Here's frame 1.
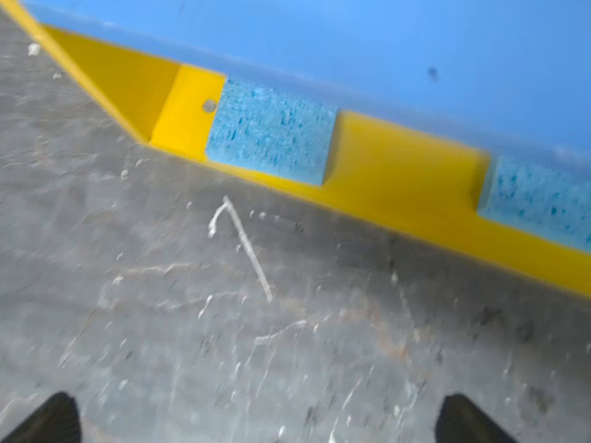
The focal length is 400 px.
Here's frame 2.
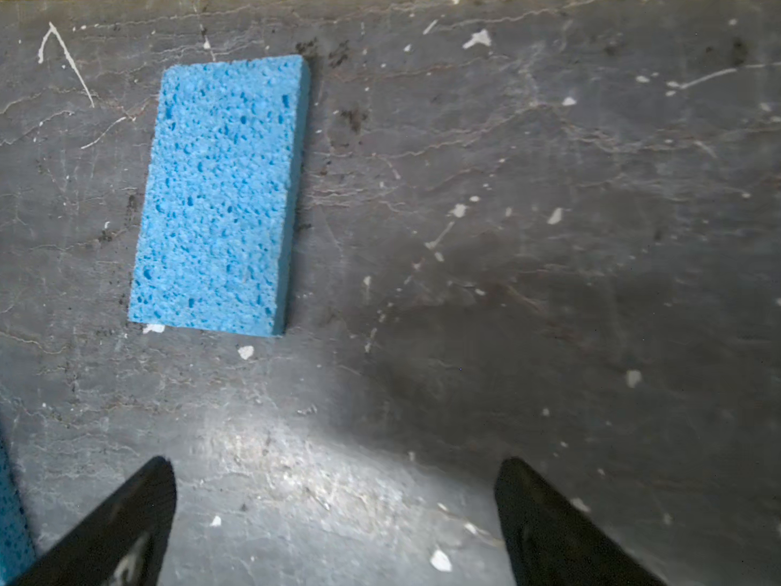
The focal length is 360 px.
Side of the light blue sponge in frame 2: left.
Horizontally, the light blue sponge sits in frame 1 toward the right.
